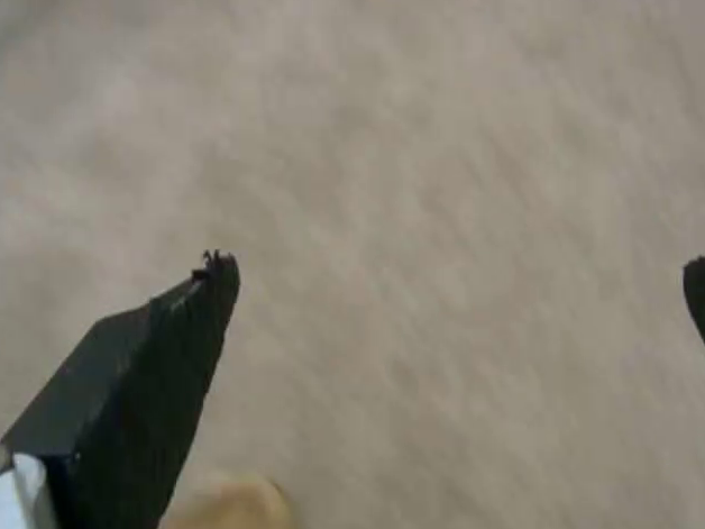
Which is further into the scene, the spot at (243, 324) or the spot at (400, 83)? the spot at (400, 83)
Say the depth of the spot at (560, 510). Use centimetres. 32.3 cm
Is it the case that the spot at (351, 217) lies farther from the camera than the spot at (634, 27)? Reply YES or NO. NO
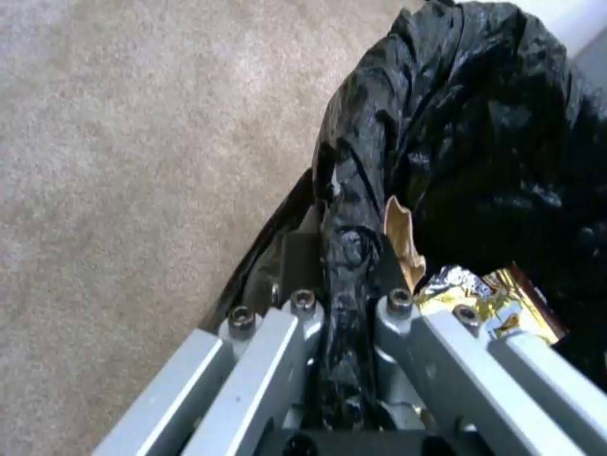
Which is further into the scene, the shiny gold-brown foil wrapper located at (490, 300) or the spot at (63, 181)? the spot at (63, 181)
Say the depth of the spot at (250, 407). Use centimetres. 6.1 cm
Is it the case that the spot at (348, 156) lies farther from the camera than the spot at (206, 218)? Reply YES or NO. NO
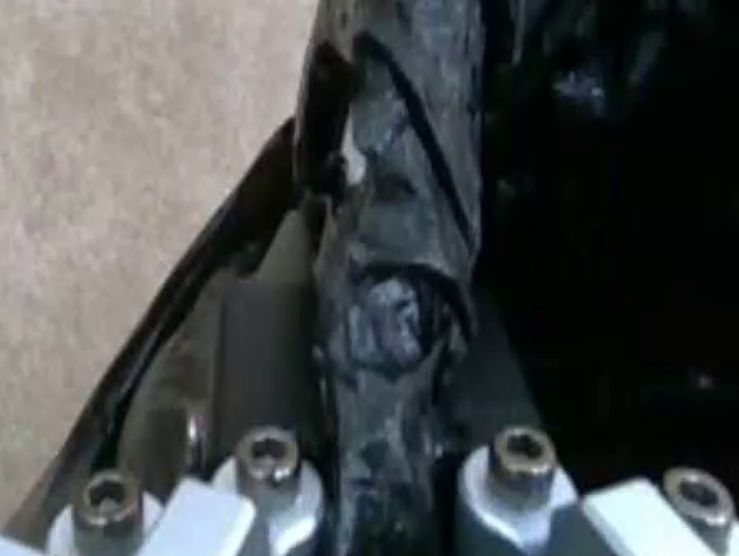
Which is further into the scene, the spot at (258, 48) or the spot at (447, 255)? the spot at (258, 48)
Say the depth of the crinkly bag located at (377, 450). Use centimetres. 9.2 cm
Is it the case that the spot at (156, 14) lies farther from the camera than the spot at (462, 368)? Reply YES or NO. YES
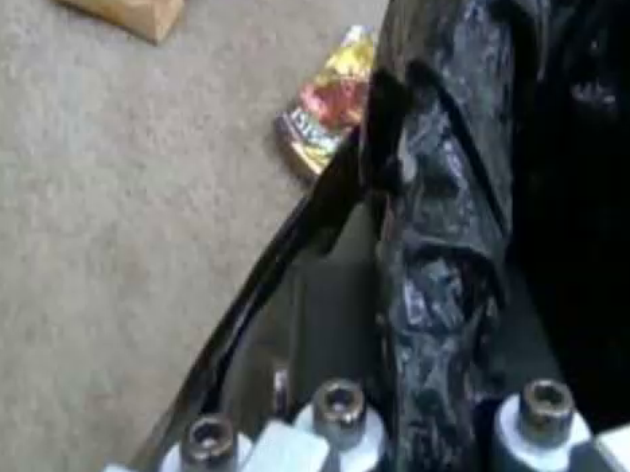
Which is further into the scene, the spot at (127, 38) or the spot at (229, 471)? the spot at (127, 38)
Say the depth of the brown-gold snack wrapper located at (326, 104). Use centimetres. 58.0 cm
